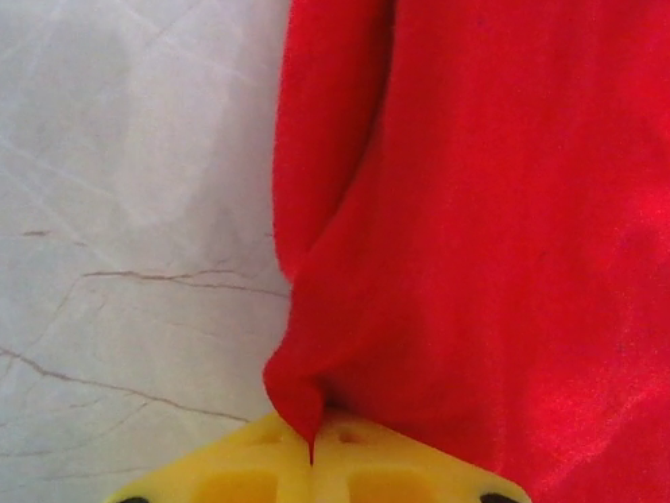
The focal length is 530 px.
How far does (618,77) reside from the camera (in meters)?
0.107

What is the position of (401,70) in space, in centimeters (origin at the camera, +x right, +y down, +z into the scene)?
(1.0, -2.8, 8.1)

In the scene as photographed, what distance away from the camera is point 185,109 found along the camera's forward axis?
0.075 meters

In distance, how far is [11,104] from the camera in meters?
0.064

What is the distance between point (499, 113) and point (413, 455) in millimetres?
58

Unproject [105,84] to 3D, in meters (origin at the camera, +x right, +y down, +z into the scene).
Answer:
(-0.031, -0.023, 0.069)

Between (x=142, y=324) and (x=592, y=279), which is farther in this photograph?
(x=592, y=279)

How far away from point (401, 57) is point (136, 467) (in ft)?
0.254

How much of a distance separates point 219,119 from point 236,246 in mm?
20

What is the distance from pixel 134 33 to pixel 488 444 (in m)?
0.095

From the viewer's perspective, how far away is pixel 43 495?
0.255 feet

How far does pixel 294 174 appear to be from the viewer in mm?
82

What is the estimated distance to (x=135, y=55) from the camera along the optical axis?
7.0cm

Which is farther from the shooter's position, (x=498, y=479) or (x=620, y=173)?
(x=620, y=173)

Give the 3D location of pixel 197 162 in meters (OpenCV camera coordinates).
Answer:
(-0.021, -0.013, 0.078)

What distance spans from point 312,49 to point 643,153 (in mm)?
80

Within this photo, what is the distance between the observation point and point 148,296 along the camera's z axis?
0.259 feet

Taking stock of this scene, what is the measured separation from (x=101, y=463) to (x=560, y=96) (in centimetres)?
10.2

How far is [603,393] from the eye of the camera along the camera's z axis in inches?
4.99

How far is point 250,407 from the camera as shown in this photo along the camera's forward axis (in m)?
0.093

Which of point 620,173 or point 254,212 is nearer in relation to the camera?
point 254,212
